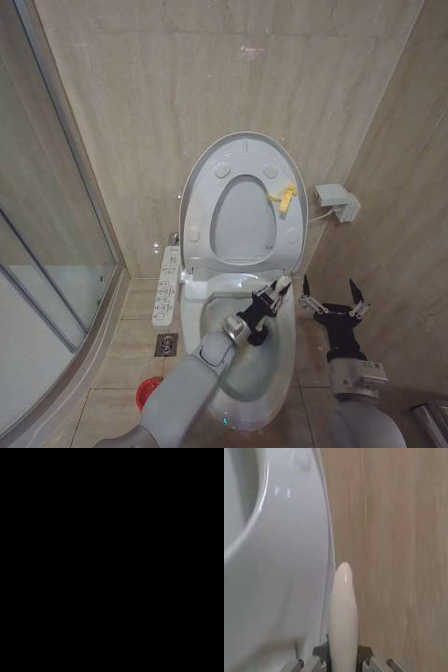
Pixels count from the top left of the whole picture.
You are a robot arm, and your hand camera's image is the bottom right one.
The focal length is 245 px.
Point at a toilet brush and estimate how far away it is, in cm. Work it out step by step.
Location: (342, 619)
Endpoints: (329, 621), (358, 623)
Size in the image = sqrt((358 - 329)**2 + (623 - 621)**2) = 29 px
Real size ~ 2.1 cm
Distance = focal length * real size / size in the image = 245 * 2.1 / 29 = 17.7 cm
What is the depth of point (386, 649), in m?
0.576
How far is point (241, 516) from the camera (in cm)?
27.0
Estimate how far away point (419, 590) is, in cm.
53.5
